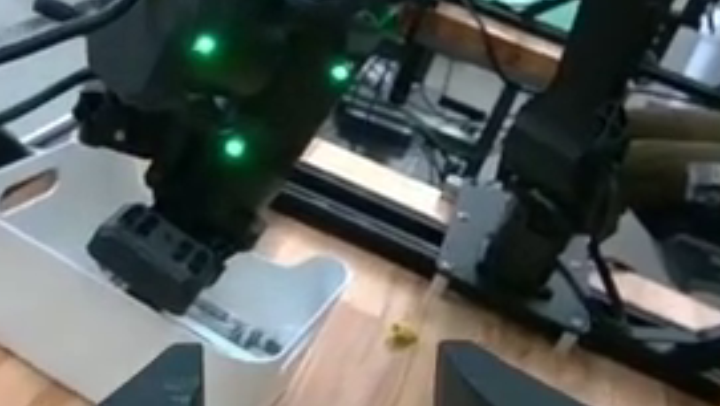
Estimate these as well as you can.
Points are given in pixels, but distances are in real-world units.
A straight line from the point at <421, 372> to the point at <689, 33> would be 80.0 in long.
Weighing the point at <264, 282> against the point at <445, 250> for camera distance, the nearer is the point at <264, 282>.
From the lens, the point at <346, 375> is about 22.2 in away.
